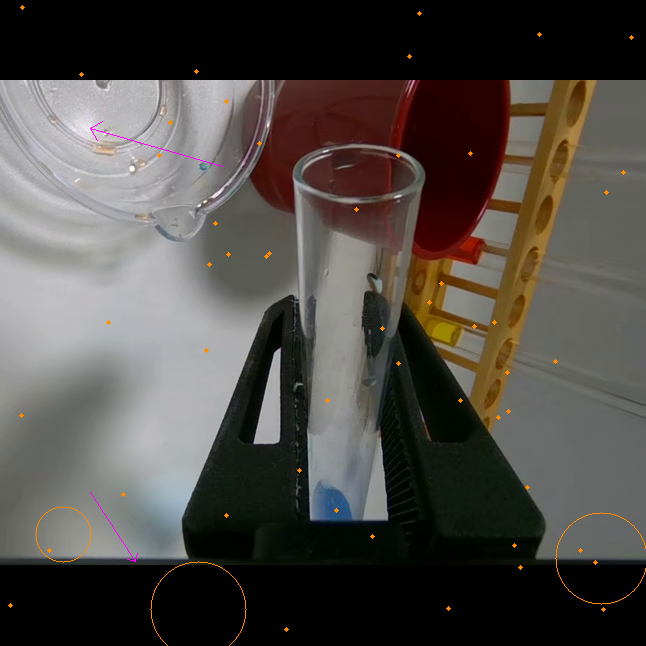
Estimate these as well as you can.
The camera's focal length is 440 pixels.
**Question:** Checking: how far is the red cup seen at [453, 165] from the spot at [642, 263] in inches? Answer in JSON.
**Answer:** {"value_in": 12.0}

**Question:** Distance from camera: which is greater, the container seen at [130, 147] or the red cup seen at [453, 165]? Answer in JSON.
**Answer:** {"value": "red cup"}

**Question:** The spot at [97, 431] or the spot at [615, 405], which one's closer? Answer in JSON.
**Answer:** {"value": "spot at [97, 431]"}

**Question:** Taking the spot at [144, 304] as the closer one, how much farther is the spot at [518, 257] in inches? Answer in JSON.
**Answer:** {"value_in": 2.8}

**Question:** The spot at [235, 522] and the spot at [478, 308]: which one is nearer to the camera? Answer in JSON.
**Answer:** {"value": "spot at [235, 522]"}

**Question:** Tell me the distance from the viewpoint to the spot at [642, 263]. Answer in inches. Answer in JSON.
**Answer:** {"value_in": 15.9}

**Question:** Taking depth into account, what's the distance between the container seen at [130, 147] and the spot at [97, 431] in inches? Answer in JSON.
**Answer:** {"value_in": 4.8}

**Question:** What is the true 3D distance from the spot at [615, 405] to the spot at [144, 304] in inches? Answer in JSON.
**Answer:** {"value_in": 17.5}

